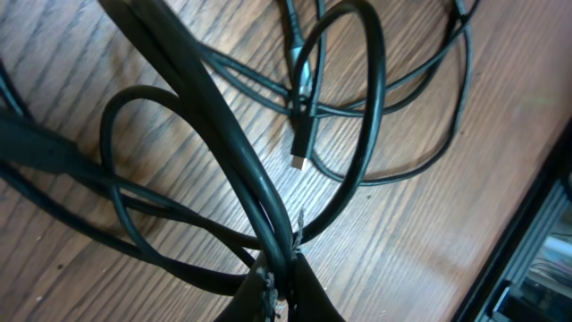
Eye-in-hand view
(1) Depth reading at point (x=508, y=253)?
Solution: I'd say 32.4 centimetres.
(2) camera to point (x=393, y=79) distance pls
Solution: 19.9 centimetres.
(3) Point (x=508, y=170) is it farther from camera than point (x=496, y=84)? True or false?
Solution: True
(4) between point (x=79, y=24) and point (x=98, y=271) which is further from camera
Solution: Point (x=98, y=271) is more distant.
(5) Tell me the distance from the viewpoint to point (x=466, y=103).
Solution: Roughly 24.3 centimetres.
